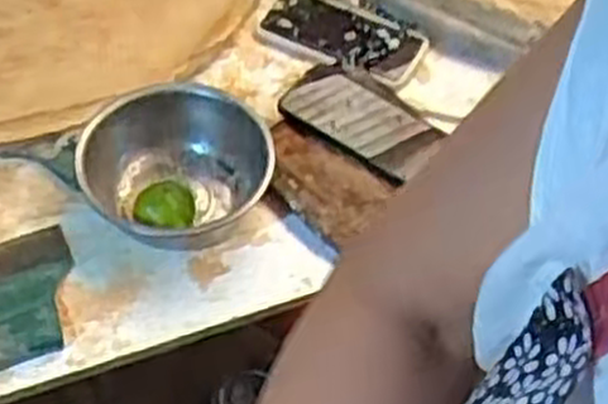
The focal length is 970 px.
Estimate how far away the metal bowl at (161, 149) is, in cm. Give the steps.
Opposite edges: (74, 165), (275, 165)
Actual size ≈ 17.6 cm
Size in the image = 275 − 74 = 201 px
Depth = focal length × actual size / size in the image = 970 × 17.6 / 201 = 84.9 cm
